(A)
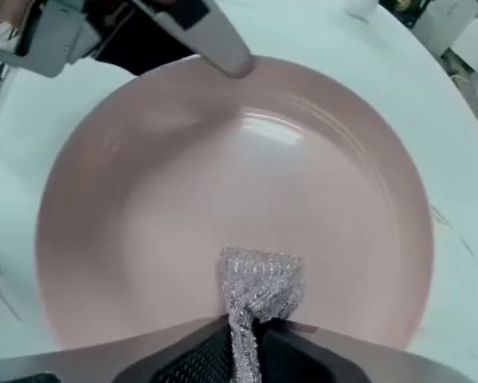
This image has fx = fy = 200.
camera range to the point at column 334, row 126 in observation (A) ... 0.147 metres
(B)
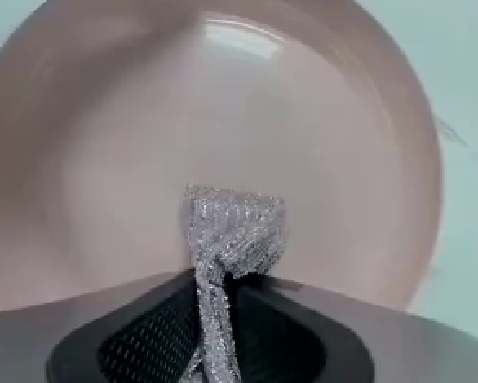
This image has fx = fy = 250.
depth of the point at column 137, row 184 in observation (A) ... 0.139 metres
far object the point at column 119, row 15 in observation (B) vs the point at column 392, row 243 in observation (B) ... the point at column 392, row 243 in observation (B)
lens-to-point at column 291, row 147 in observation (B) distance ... 0.141 metres
